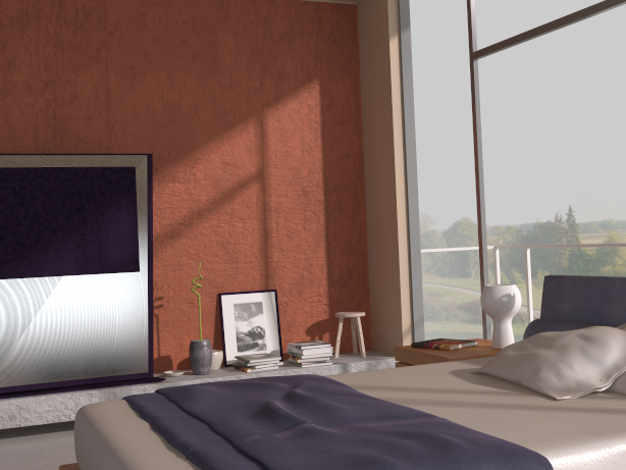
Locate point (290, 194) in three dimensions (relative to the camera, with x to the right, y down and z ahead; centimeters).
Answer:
(-18, -33, 723)

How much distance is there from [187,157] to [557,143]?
17.6 m

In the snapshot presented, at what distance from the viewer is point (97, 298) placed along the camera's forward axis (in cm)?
625

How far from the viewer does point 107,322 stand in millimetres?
6258

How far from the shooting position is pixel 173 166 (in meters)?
6.91

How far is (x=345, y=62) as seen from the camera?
24.3ft

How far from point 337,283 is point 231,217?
103 cm

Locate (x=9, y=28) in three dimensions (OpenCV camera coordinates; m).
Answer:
(-2.13, -1.46, 6.51)

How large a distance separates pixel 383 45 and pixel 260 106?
1085mm

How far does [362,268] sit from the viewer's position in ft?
24.4

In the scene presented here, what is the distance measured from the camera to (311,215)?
287 inches

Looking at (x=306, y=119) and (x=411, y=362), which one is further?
(x=306, y=119)

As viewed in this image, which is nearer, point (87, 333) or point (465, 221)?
point (87, 333)

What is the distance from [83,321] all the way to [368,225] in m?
2.42

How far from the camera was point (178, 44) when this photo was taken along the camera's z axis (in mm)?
6936

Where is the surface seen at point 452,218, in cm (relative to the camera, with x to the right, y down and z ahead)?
(369, -43, 2377)

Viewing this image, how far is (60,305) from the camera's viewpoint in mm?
6162

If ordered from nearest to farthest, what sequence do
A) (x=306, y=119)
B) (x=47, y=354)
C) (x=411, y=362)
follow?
1. (x=411, y=362)
2. (x=47, y=354)
3. (x=306, y=119)

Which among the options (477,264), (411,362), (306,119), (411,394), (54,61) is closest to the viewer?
(411,394)

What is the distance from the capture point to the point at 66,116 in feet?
21.8

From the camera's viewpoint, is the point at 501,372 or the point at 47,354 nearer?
the point at 501,372

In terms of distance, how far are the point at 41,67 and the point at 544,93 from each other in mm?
18370

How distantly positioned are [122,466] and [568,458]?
1301mm
